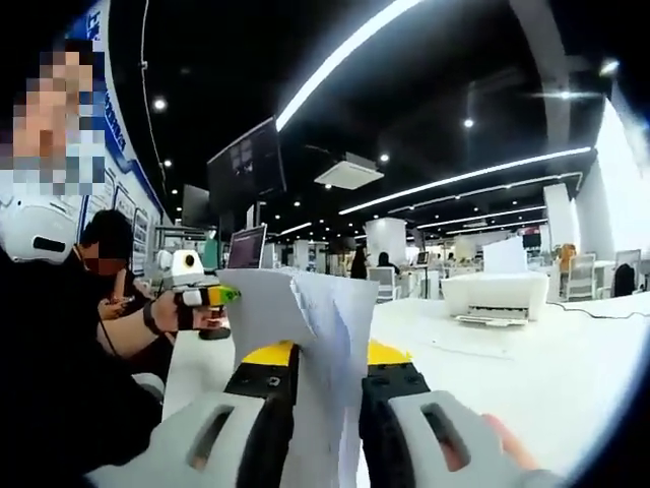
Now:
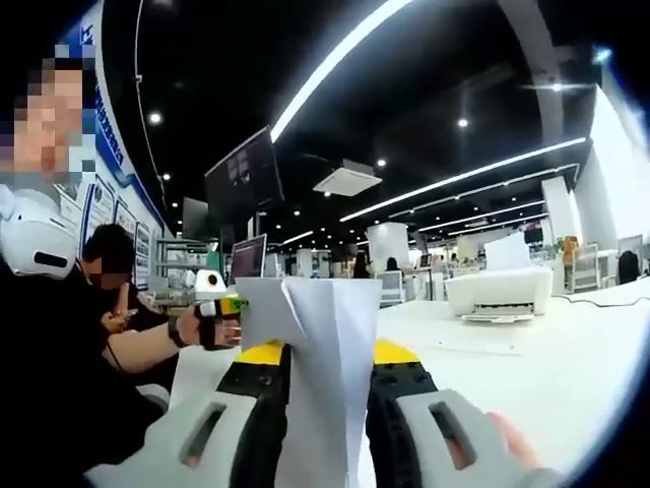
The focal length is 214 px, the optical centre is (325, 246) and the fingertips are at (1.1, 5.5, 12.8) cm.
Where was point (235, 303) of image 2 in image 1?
[227, 294]
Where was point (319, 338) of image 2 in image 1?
[326, 338]
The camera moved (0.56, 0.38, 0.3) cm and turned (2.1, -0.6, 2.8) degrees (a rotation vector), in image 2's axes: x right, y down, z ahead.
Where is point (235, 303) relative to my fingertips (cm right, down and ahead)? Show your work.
Match in image 1: (227, 294)
Lens distortion: small
Corrected for the turn = (227, 294) rotated by (-2.1, 0.6, -2.8) degrees = (231, 307)
Shift in x = 231 - 235 = -4 px, too small to triangulate
Depth ≈ 28.9 cm
Right of the camera ≈ -13.4 cm
Down from the camera ≈ 8.4 cm
From the fingertips = (right, down, depth) - fingertips = (-13.4, 8.4, 28.9) - (1.1, 5.5, 12.8) = (-14.5, 2.9, 16.1) cm
If I closed now, would that point be between the fingertips? no
